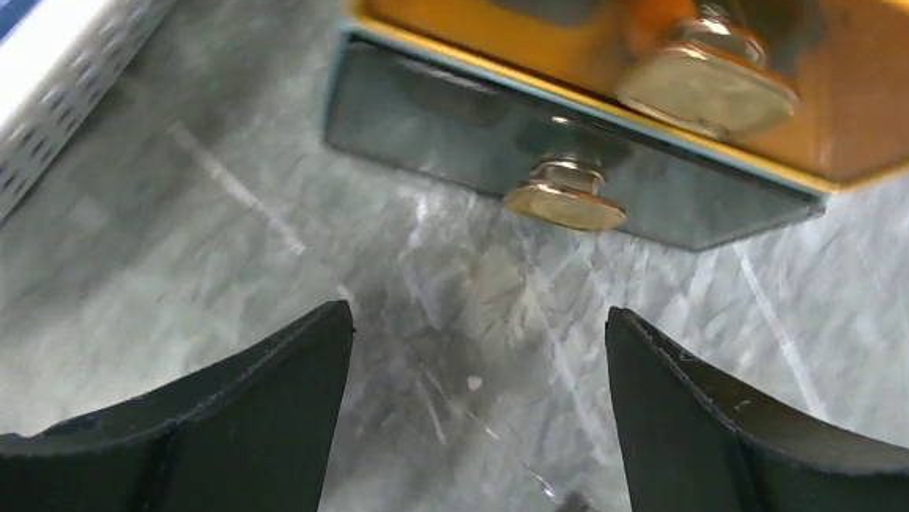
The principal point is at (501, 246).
### What is the position of the round metal knob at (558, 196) relative to the gripper's fingertip point, as x, y, z in millimeters with camera axes x right, y down, z forward?
(24, -33, 44)

